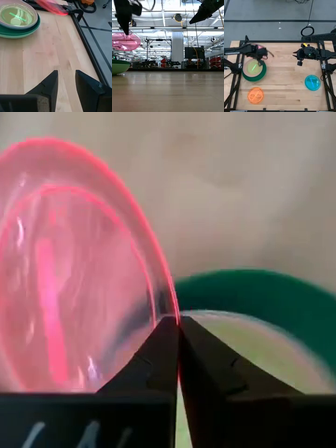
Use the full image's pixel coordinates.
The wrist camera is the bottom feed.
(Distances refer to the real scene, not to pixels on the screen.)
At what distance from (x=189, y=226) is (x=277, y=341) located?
0.12 metres

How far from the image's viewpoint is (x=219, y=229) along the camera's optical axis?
26.8cm

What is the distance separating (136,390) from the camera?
2.28 inches

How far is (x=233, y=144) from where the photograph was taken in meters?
0.26

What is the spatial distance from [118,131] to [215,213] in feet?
0.38

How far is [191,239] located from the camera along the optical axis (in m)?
0.27

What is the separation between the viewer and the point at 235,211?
264mm

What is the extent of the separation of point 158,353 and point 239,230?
208mm

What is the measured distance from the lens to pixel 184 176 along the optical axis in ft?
0.88

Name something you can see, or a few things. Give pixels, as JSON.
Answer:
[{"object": "translucent red-pink plate", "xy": [57, 272]}]

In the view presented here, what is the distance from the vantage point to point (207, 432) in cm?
7.0

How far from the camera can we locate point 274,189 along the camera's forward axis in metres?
0.26

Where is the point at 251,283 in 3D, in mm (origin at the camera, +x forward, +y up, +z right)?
(237, -3, 63)

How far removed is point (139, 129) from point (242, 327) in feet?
0.64

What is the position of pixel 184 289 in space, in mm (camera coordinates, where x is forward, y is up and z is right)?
(242, -7, 12)

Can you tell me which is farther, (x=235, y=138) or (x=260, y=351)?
(x=235, y=138)

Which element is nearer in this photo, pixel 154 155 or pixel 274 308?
pixel 274 308

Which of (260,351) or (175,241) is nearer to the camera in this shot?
(260,351)
